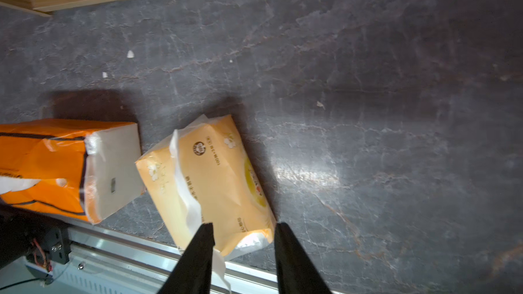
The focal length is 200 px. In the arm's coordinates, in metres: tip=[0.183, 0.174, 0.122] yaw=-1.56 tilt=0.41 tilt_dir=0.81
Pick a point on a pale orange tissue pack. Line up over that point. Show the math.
Pale orange tissue pack: at (220, 179)
Spot straight below the gripper: (275, 156)
Offset right in the picture ~ -0.039 m
Offset up in the picture ~ -0.005 m
Picture right, in the arm's axes = (cos(yaw), sin(yaw)) = (cos(-1.56), sin(-1.56)) = (0.011, -1.000)
Picture up, in the arm's axes = (-sin(yaw), cos(yaw)) = (1.000, 0.011)
Move = offset right * picture right + offset up * picture up = -0.039 * (0.011, -1.000) + (-0.005) * (1.000, 0.011) = (-0.005, 0.039) m
New position = tip + move = (0.183, 0.174) + (-0.005, 0.039) = (0.178, 0.213) m
Distance to move = sqrt((-0.005)**2 + 0.039**2) = 0.039 m
Lined up already (within 0.02 m)? 0.039 >= 0.02, so no
